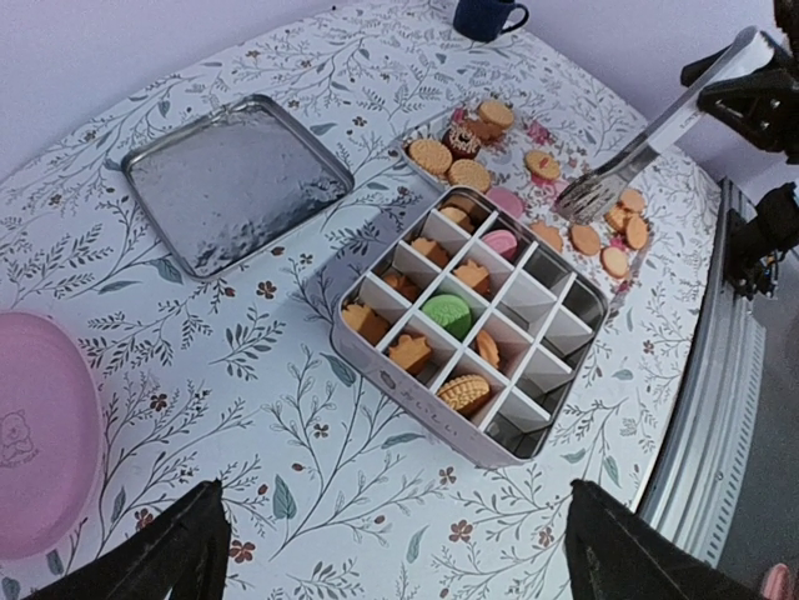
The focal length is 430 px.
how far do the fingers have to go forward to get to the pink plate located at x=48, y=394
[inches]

5.2 inches

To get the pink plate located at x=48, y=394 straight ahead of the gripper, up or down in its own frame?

Down

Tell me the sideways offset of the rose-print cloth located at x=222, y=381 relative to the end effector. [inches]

Left 5.2 inches

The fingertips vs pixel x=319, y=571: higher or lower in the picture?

Higher

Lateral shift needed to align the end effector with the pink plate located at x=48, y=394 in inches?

Left 10.8 inches

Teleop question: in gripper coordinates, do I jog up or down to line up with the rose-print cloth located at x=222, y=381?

Down

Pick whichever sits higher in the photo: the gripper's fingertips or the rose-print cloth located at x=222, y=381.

The rose-print cloth located at x=222, y=381

